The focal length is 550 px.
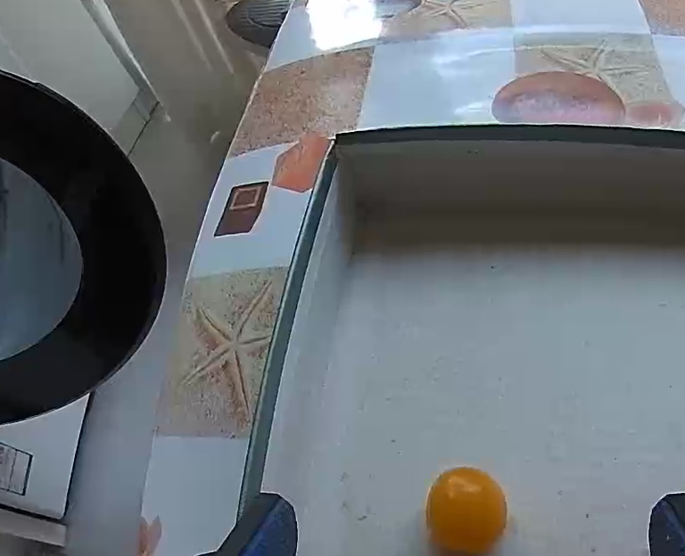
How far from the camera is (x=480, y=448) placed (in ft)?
0.46

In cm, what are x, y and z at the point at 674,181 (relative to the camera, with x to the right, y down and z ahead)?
(10.2, -3.4, 14.9)

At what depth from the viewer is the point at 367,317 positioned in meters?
0.17

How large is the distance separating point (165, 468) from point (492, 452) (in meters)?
0.11

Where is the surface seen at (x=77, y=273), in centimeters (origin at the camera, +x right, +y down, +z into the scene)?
(-27.5, -1.3, 52.1)

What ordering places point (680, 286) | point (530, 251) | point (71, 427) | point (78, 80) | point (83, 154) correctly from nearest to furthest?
1. point (680, 286)
2. point (530, 251)
3. point (83, 154)
4. point (71, 427)
5. point (78, 80)

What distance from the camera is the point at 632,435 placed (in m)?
0.13

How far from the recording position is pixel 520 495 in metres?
0.13

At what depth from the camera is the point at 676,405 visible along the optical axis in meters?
0.13

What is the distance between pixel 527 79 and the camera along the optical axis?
0.707 feet

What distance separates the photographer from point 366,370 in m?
0.17

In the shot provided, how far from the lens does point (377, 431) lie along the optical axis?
15.4cm

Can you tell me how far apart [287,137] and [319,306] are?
102 mm

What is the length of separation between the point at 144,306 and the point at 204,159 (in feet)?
2.22

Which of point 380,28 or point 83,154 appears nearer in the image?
point 380,28

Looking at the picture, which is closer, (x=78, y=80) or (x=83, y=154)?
(x=83, y=154)

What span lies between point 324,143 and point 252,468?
0.14m

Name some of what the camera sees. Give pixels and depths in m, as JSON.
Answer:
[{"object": "yellow fruit", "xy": [464, 508], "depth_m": 0.119}]
